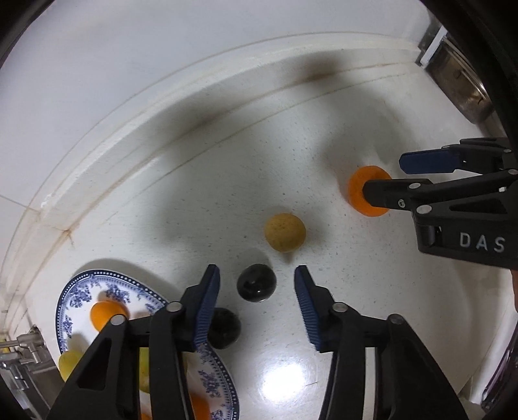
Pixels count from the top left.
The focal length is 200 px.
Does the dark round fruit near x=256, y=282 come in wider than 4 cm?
No
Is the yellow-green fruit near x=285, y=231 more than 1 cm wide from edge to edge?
Yes
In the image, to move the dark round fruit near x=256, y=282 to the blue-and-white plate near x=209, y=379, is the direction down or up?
Down
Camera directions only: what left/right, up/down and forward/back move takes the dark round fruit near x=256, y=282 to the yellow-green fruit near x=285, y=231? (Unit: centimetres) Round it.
Right: 2 cm, up: 3 cm, forward: 1 cm
